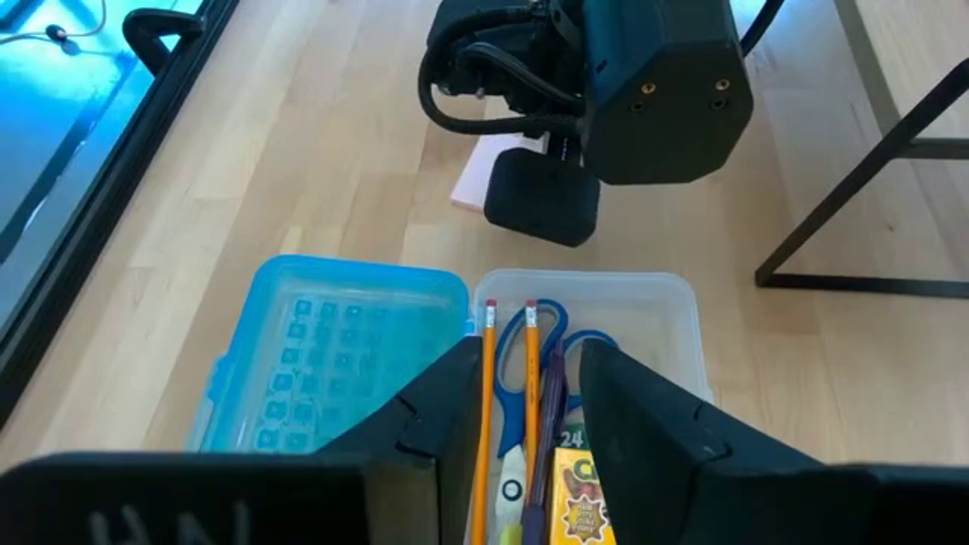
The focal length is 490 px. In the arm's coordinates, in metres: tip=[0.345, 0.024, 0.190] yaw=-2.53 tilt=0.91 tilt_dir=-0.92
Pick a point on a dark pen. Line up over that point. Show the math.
Dark pen: pixel (553, 401)
Going straight down, the gripper lands at: (530, 490)
Error right in the picture: about 0.015 m
Error up in the picture: about 0.049 m
Picture right, in the arm's axes = (cos(yaw), sin(yaw)) = (cos(-2.53), sin(-2.53)) = (-0.819, -0.574)
Picture up, in the arm's axes = (-sin(yaw), cos(yaw)) = (0.574, -0.819)
Move = error right * picture right + error up * picture up = 0.015 * (-0.819, -0.574) + 0.049 * (0.574, -0.819) = (0.016, -0.049) m
Target = tip + move = (0.345, 0.024) + (0.016, -0.049) = (0.361, -0.025) m
Length of the move = sqrt(0.016^2 + (-0.049)^2) = 0.052 m
Lined up before the move (within 0.02 m)? 0.052 >= 0.02, so no
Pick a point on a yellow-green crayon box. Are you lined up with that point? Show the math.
Yellow-green crayon box: pixel (583, 492)
Going straight down, the gripper lands at: (530, 490)
Error right in the picture: about 0.026 m
Error up in the picture: about -0.003 m
Picture right, in the arm's axes = (cos(yaw), sin(yaw)) = (cos(-2.53), sin(-2.53)) = (-0.819, -0.574)
Picture up, in the arm's axes = (-sin(yaw), cos(yaw)) = (0.574, -0.819)
Move = error right * picture right + error up * picture up = 0.026 * (-0.819, -0.574) + (-0.003) * (0.574, -0.819) = (-0.023, -0.012) m
Target = tip + move = (0.345, 0.024) + (-0.023, -0.012) = (0.322, 0.012) m
Length of the move = sqrt((-0.023)^2 + (-0.012)^2) = 0.026 m
Lined up (within 0.02 m)? 0.026 >= 0.02, so no
